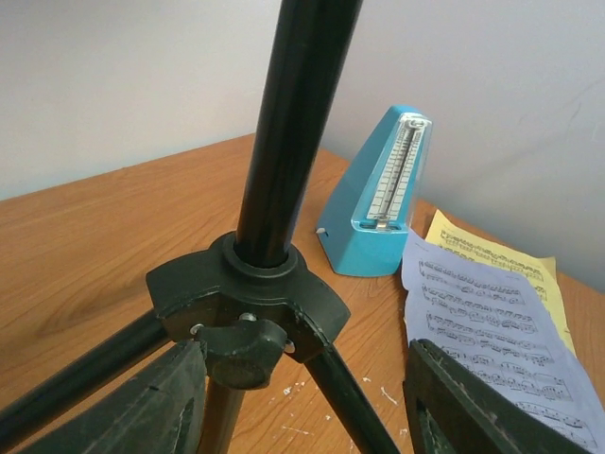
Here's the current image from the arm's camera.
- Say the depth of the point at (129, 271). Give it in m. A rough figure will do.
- approx. 0.38 metres
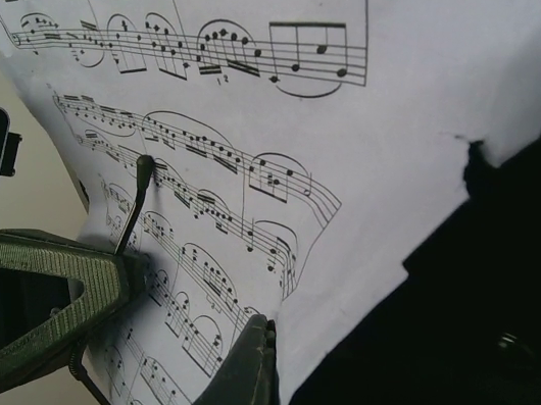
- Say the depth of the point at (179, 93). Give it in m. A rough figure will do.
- approx. 0.12 metres
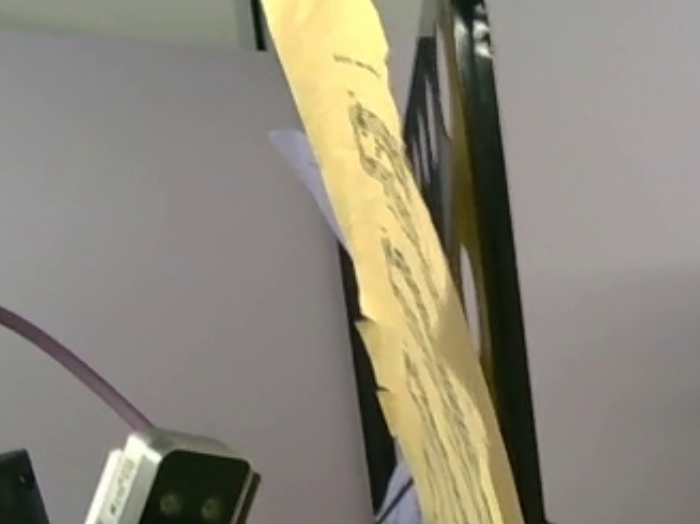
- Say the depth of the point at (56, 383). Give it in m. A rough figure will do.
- approx. 0.85 metres
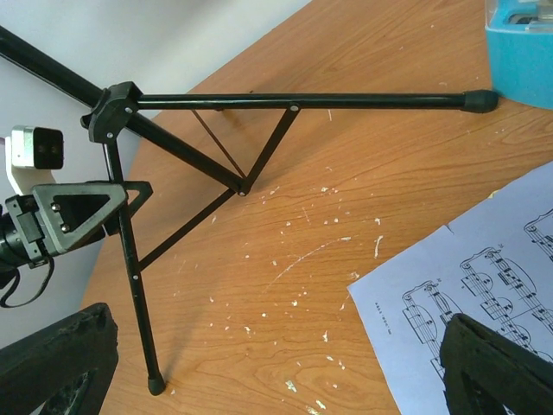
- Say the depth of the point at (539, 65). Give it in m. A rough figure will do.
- approx. 0.22 metres
